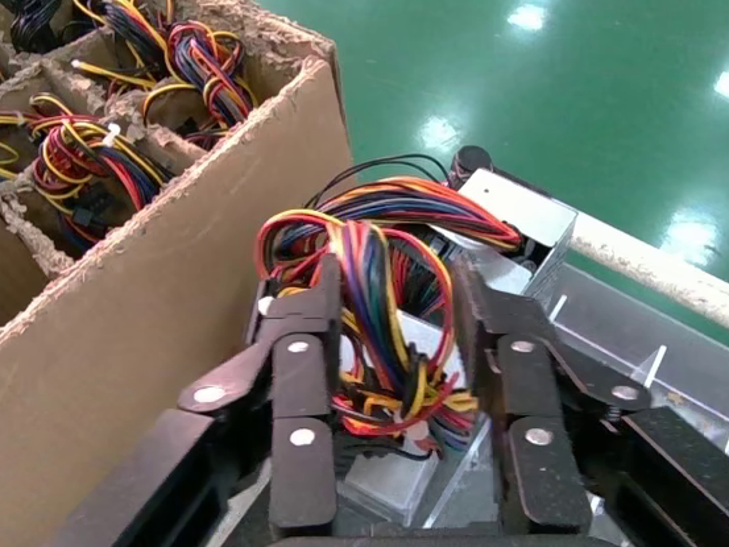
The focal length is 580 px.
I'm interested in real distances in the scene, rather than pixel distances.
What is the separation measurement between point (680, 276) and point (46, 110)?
43.1cm

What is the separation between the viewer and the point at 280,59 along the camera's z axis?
374mm

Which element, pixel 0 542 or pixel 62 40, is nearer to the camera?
pixel 0 542

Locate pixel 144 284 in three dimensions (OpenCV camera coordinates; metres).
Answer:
(-0.113, 0.005, 0.294)

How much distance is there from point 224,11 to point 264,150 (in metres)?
0.13

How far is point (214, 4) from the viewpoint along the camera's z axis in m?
0.39

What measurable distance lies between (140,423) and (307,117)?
205mm

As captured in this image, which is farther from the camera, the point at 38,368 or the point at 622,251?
the point at 622,251

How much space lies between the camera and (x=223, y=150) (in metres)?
0.31

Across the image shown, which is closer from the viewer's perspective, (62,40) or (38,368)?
(38,368)

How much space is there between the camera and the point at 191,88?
34.2 centimetres

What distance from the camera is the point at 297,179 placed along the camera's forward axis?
0.36 m

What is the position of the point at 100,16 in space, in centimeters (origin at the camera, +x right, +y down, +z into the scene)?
(-17.3, -16.9, 37.1)

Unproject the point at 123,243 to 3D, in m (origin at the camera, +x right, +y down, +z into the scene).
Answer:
(-0.116, -0.015, 0.275)

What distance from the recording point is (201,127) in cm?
38.1

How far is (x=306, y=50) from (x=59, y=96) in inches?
6.83

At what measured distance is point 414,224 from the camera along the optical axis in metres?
0.29

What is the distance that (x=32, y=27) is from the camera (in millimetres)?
367

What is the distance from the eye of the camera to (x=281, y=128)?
33.5cm

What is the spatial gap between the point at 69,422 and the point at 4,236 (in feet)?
0.38

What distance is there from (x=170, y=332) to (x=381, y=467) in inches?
5.83
